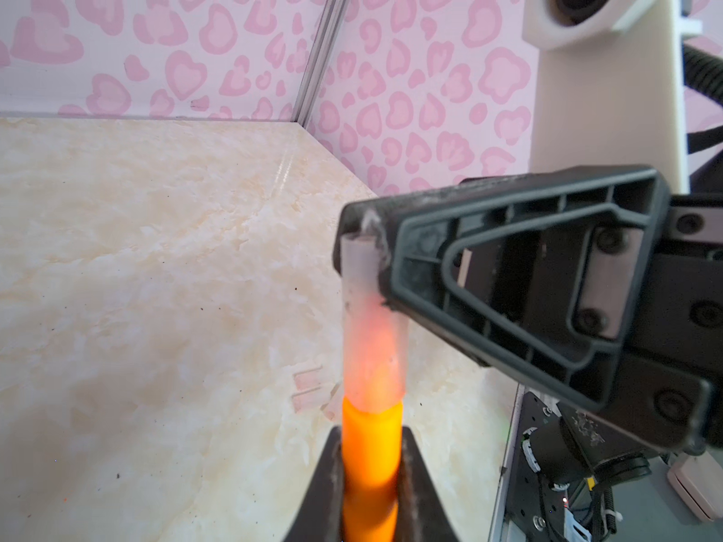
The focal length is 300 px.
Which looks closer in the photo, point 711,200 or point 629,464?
point 711,200

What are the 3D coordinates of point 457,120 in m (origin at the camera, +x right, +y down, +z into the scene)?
(0.200, -0.291, 0.622)

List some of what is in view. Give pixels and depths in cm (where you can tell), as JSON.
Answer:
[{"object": "table", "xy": [86, 235], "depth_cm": 32.6}, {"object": "clear cap", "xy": [371, 338]}, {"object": "orange pen", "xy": [371, 436], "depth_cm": 6.8}, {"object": "worktop", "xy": [134, 235], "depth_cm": 35.1}]

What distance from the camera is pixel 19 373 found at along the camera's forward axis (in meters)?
0.232

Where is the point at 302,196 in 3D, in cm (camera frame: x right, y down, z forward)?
(-10.8, -12.8, 55.8)

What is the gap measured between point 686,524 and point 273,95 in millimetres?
1045

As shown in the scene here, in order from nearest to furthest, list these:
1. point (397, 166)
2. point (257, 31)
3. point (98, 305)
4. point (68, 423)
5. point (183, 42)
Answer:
point (68, 423), point (98, 305), point (183, 42), point (257, 31), point (397, 166)

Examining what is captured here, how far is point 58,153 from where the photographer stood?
37.6 cm

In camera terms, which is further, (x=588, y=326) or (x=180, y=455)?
(x=180, y=455)

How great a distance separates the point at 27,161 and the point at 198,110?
1.002ft

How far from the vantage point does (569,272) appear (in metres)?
0.086

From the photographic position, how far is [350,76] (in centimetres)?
70.7

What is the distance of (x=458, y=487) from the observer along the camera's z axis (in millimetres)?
332

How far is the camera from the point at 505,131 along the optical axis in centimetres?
58.4

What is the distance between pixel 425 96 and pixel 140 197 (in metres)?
0.548

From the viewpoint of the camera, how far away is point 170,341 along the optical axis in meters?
0.295

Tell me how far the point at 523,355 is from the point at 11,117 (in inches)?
23.24

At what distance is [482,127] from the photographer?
23.72 inches
